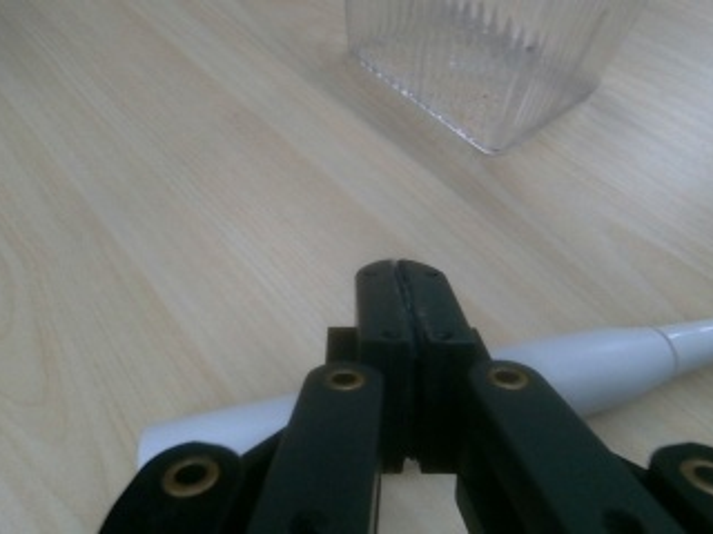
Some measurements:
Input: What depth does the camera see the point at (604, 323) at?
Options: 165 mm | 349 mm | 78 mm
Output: 165 mm
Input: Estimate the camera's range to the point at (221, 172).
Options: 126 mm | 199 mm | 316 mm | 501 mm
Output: 199 mm
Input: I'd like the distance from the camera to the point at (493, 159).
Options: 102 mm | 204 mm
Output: 204 mm
